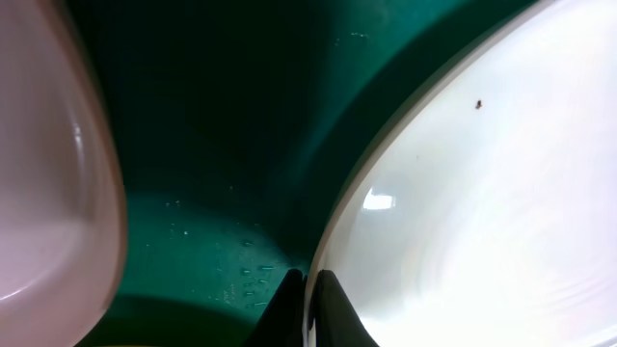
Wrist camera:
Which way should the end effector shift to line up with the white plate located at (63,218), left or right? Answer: Left.
